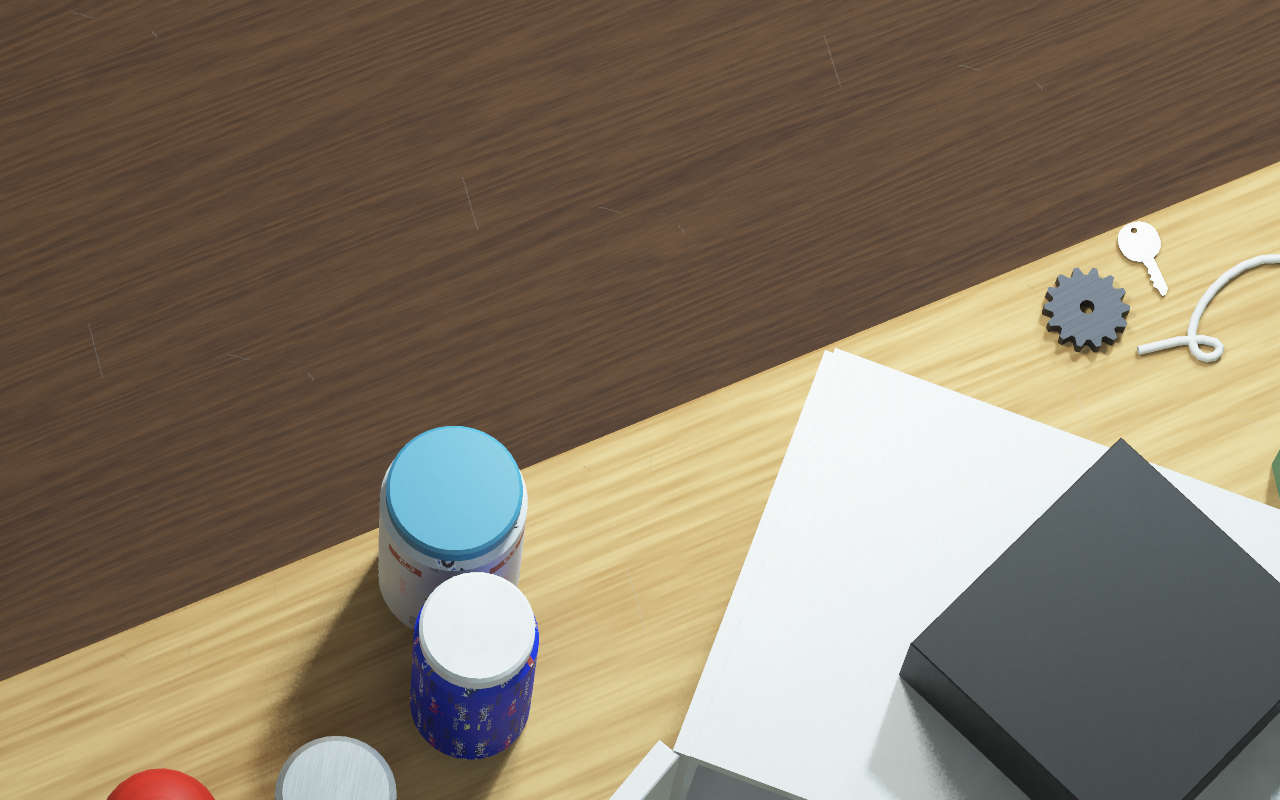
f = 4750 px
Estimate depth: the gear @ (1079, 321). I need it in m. Estimated at 2.83 metres.
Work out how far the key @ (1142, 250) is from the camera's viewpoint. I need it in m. It's roughly 2.85 metres from the lens.
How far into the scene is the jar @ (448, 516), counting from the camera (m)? 2.61 metres from the camera.
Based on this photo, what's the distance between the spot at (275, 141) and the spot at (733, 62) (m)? 0.37 metres
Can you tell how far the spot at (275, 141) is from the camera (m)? It's roughly 3.73 metres from the lens.
